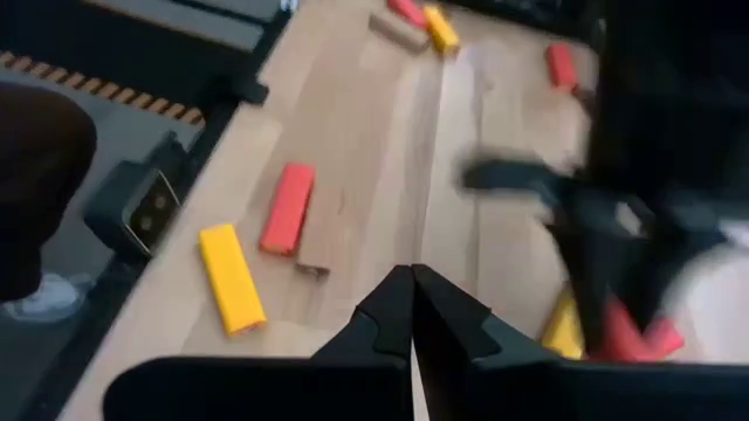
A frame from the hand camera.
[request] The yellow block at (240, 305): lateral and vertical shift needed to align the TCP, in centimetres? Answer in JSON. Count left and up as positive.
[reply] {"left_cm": 9.5, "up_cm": -8.1}
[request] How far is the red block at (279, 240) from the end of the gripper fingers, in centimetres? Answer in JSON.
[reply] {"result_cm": 17.4}
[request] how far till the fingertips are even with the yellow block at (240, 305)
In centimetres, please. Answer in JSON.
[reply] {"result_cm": 10.3}
